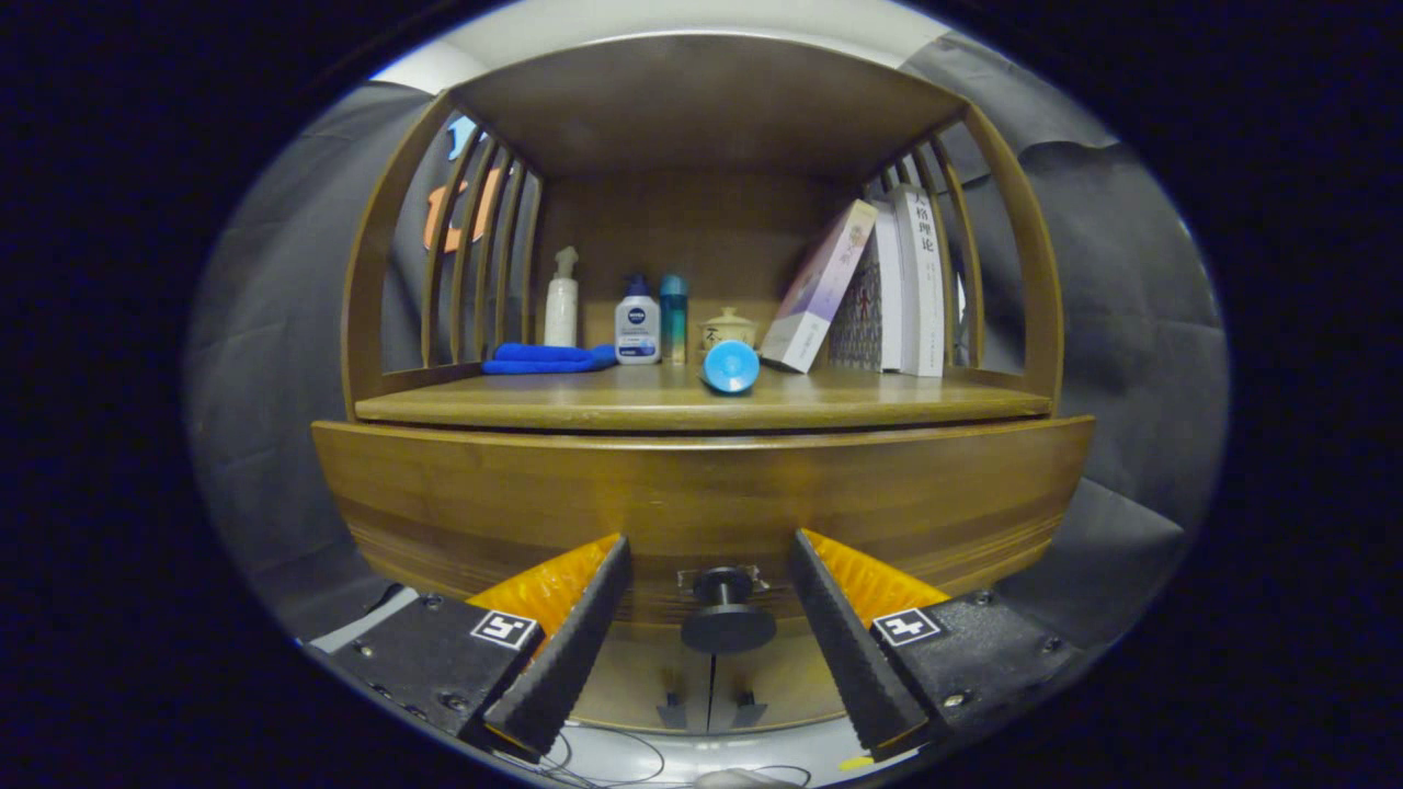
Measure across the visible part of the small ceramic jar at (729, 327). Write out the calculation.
Actual span ≈ 6.8 cm
Edges: (701, 331), (755, 325)
Apparent span = √((755 − 701)² + (331 − 325)²) = 54 px
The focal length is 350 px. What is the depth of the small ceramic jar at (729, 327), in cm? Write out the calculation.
Depth = focal length × actual span / apparent span = 350 × 6.8 / 54 = 44.1 cm
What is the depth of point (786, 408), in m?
0.162
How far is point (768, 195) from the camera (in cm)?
46.8
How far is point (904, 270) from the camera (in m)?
0.333
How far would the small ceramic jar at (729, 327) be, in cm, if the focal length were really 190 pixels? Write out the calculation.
Depth = focal length × actual span / apparent span = 190 × 6.8 / 54 = 23.9 cm
